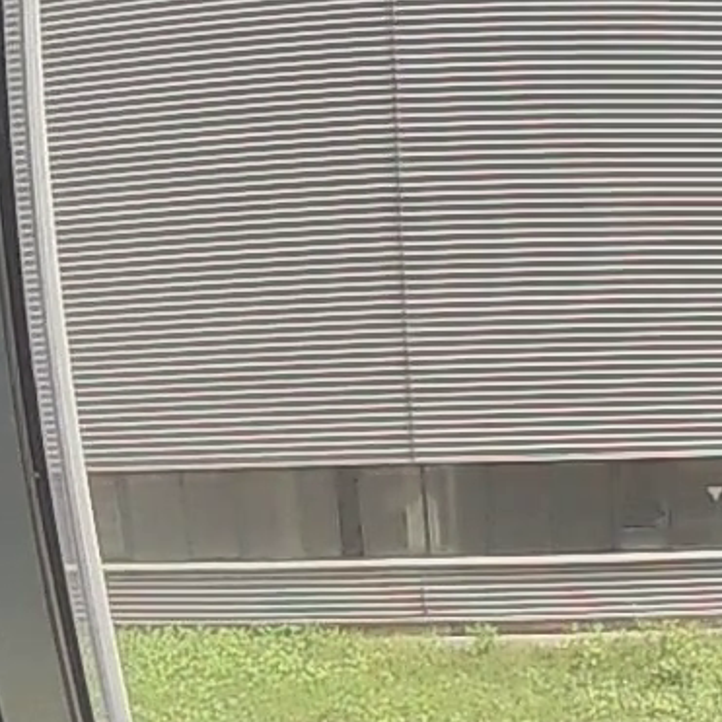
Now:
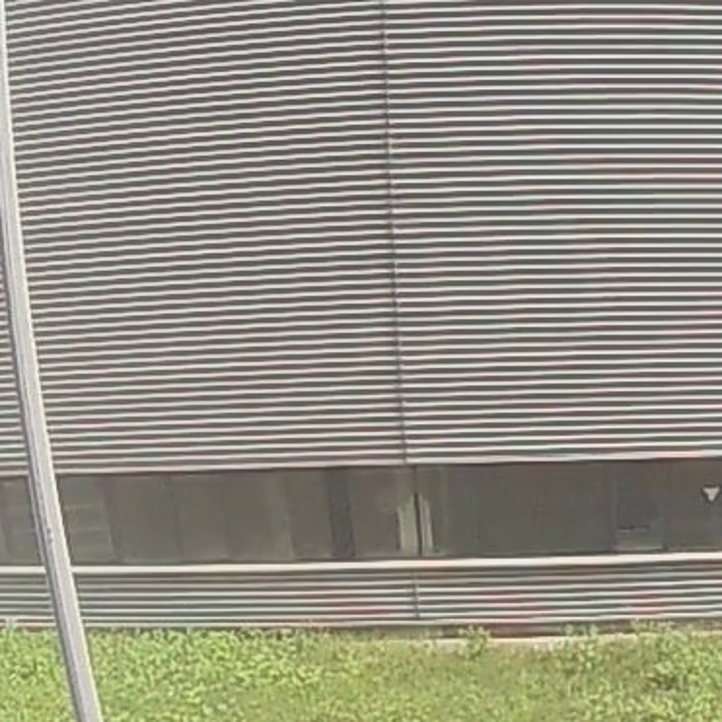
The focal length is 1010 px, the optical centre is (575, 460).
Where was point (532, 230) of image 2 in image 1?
[554, 224]
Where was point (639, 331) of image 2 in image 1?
[639, 306]
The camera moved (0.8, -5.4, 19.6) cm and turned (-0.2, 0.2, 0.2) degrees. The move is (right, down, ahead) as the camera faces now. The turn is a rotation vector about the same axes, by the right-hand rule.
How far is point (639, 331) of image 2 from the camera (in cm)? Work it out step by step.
Same point in image 1: (639, 306)
Lens distortion: small
Without the rotation = (639, 306) rotated by (0.2, -0.2, -0.2) degrees = (635, 302)
Shift in y = 302 - 331 = -29 px
Pixels from centre = 302 - 460 = -158 px
Depth = (focal length * move down - pixels from centre * move ahead) / shift = (1010 * (-5.4) - (-158) * 19.6) / (-29) = (-5454 - (-3096.8)) / (-29) = -2357.2 / (-29) = 81.3 cm
